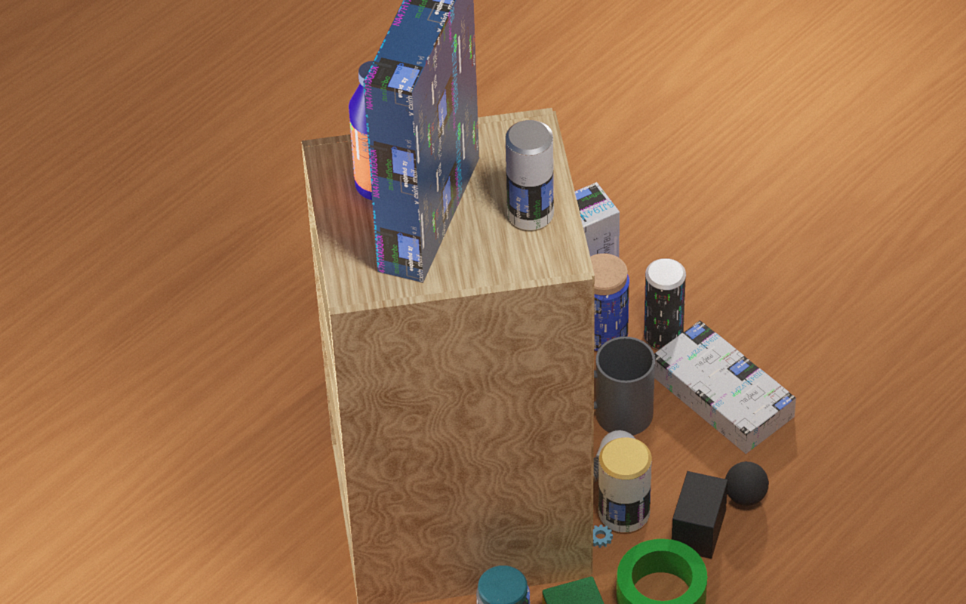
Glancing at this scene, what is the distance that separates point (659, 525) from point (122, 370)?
0.758 meters

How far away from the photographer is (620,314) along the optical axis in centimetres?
408.5

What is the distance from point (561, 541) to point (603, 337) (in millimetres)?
376

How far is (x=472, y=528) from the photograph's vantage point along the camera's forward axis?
12.412 feet

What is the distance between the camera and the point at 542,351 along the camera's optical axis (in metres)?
3.541

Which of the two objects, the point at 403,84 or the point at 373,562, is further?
the point at 373,562

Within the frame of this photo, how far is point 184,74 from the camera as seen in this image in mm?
4488

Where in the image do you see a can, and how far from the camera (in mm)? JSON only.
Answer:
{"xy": [624, 485], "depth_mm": 3864}

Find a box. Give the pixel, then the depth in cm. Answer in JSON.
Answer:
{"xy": [421, 130], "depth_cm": 329.6}

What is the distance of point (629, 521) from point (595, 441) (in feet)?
0.517

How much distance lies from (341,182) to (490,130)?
0.621 ft

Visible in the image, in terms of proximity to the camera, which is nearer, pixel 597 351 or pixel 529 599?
pixel 529 599

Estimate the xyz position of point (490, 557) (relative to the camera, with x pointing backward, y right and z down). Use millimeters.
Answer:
(-3837, 10, 317)

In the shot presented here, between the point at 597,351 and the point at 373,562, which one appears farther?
the point at 597,351

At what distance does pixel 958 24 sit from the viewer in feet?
14.815

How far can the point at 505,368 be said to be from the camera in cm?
355.5

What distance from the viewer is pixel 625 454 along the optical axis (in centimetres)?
387.5

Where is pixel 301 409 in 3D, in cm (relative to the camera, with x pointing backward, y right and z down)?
(-408.8, -24.0, 14.2)

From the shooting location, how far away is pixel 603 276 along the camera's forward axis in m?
4.049
